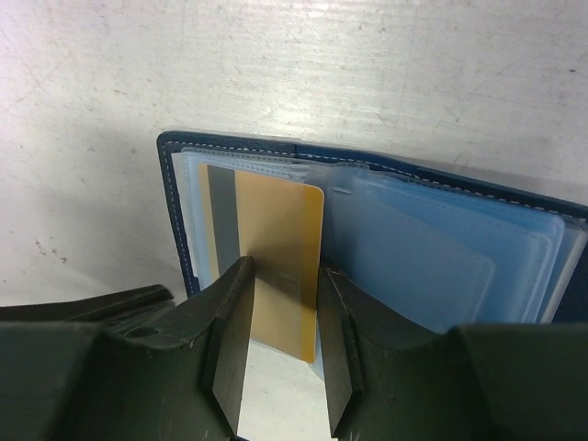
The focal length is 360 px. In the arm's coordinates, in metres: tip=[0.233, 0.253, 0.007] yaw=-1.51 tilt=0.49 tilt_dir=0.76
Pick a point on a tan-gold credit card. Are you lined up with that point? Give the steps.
Tan-gold credit card: pixel (264, 218)
Where the gripper would land: (284, 264)
Gap right in the picture ≈ -0.007 m
Gap up in the picture ≈ 0.022 m
Picture right, in the arm's axes = (cos(yaw), sin(yaw)) = (cos(-1.51), sin(-1.51)) = (0.061, -0.998)
Picture up, in the arm's axes = (-sin(yaw), cos(yaw)) = (0.998, 0.061)
Move = gap right × picture right + gap up × picture up = -0.007 × (0.061, -0.998) + 0.022 × (0.998, 0.061) = (0.022, 0.008) m
New position = tip + move = (0.233, 0.253) + (0.022, 0.008) = (0.255, 0.261) m
Distance to move = √(0.022² + 0.008²) = 0.023 m
Lined up (within 0.02 m)? 0.023 ≥ 0.02, so no
